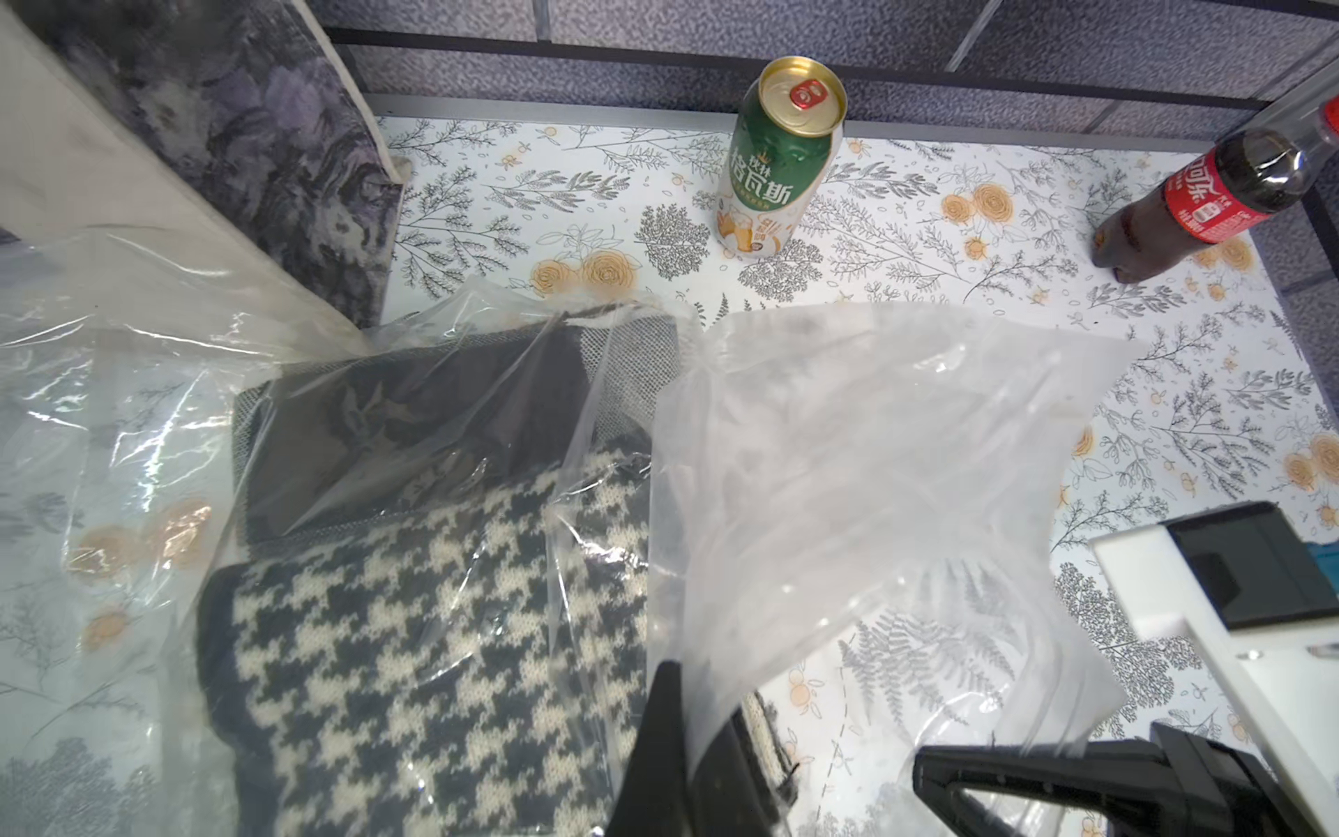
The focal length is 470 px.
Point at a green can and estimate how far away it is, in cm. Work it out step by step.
Position in the image: (787, 173)
Opposite edges: (730, 144), (827, 173)
Size in pixels = √((827 − 730)² + (173 − 144)²) = 101 px
Physical size ≈ 6.2 cm
Depth = focal length × physical size ÷ size in pixels = 470 × 6.2 ÷ 101 = 28.9 cm
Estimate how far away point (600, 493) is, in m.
0.23
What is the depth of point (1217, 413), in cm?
40.7
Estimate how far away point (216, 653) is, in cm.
18.5
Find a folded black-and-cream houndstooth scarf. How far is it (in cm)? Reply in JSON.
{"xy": [434, 653], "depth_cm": 19.5}
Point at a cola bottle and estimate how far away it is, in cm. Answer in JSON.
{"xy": [1218, 203], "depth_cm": 34.2}
